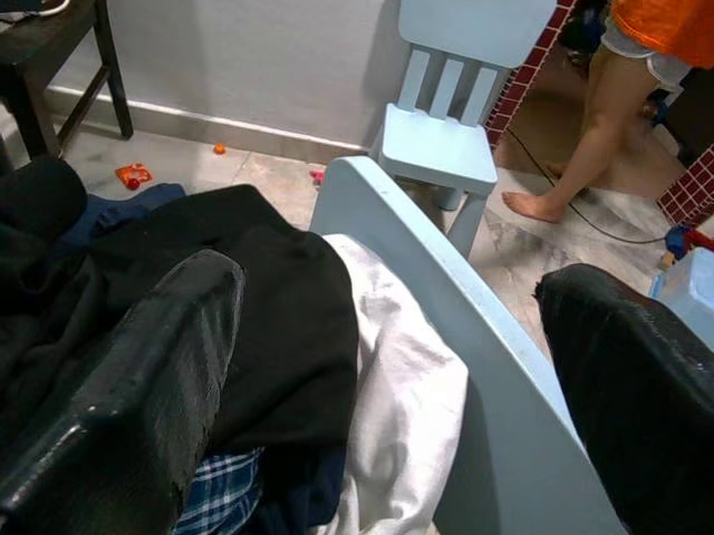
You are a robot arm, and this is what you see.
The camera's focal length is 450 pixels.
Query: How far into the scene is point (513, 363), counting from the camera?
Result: 299 millimetres
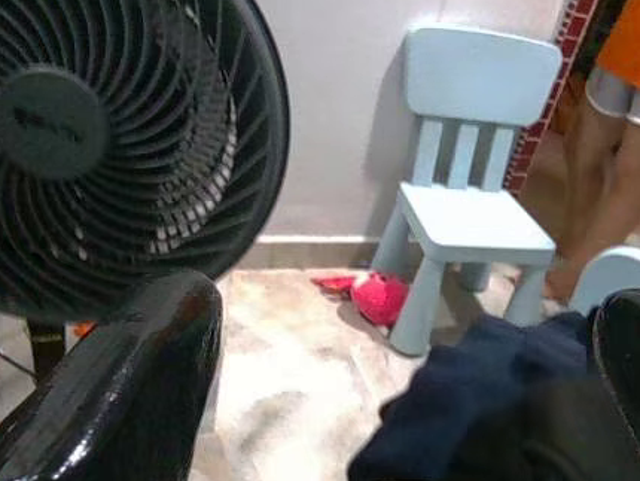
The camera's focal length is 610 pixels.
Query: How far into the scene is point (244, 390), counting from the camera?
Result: 1175 millimetres
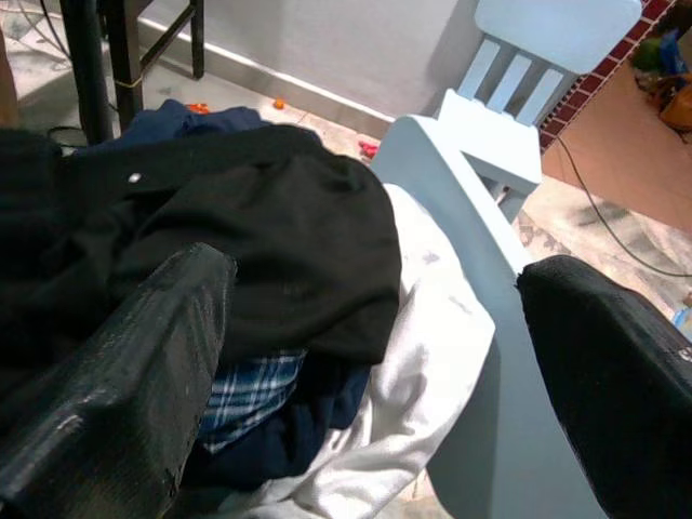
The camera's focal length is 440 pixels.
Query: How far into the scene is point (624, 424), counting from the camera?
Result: 68 millimetres
